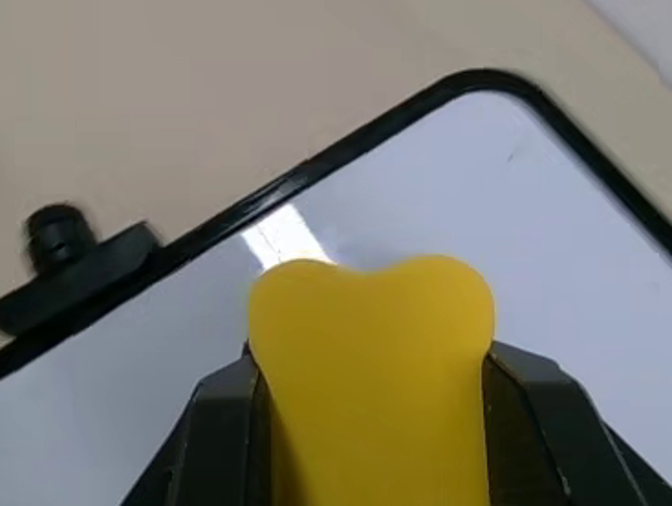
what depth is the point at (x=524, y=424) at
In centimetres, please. 7.8 cm
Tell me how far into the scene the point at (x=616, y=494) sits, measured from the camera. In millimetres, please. 67 mm
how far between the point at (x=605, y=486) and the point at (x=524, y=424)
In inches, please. 0.5 in
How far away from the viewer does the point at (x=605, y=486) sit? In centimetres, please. 6.7 cm
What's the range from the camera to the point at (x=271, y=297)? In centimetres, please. 9.7 cm
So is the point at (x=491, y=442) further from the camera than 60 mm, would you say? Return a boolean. true
